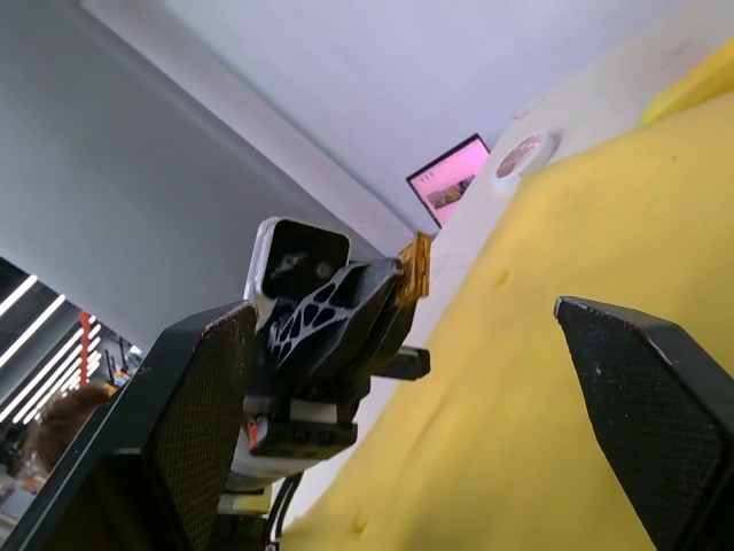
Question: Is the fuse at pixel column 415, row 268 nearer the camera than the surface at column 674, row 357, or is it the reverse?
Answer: surface at column 674, row 357

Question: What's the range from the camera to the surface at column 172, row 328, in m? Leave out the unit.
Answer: 0.075

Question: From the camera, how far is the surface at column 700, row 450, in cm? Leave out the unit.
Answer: 6.1

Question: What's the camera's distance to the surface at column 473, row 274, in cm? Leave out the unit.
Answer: 50.8

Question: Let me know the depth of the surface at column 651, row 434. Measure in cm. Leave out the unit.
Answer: 7.0

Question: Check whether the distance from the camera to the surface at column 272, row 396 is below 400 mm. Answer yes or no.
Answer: yes

